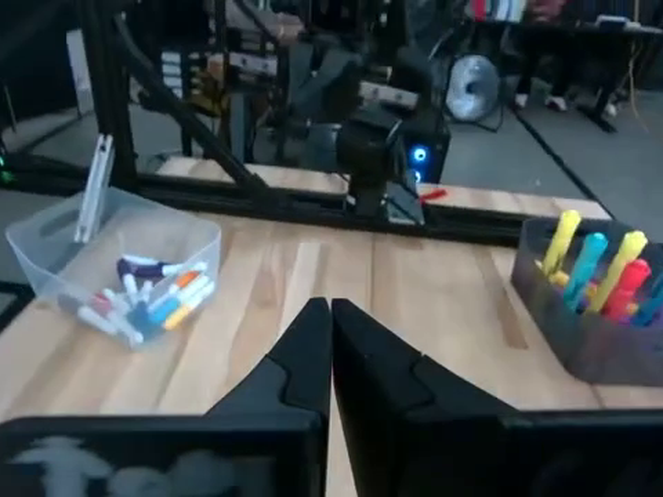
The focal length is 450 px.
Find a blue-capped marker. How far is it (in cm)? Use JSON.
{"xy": [594, 242], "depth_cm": 42.7}
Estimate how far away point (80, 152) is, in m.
2.830
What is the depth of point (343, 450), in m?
0.363
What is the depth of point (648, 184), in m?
2.957
